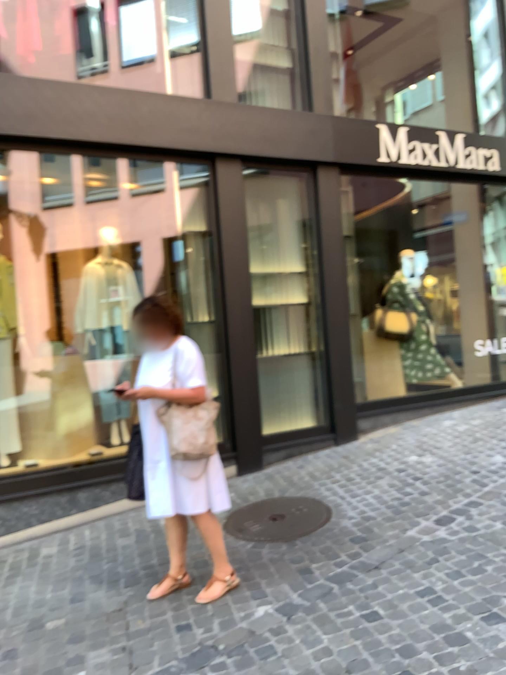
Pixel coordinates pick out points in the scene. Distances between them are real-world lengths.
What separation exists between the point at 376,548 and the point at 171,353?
1602mm

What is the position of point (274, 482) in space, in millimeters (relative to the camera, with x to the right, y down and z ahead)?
(162, 1185, 4602)

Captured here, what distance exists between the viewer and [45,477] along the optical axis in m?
4.22

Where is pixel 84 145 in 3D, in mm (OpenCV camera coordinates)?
(-1317, -1478, 4430)

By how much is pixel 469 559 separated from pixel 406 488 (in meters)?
1.19

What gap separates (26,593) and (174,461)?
1.31 meters

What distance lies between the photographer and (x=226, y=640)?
8.48ft

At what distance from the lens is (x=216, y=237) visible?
16.4 ft

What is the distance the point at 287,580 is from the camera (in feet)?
9.93

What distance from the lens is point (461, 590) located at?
262 centimetres

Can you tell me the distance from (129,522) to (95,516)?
13.6 inches

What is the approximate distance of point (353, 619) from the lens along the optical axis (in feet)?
8.40

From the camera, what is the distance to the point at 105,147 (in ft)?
14.9

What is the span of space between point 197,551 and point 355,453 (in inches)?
78.8

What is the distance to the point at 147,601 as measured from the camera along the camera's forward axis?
2986 mm

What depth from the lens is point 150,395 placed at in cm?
293

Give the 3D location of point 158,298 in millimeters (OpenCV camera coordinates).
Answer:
(-525, -206, 3123)
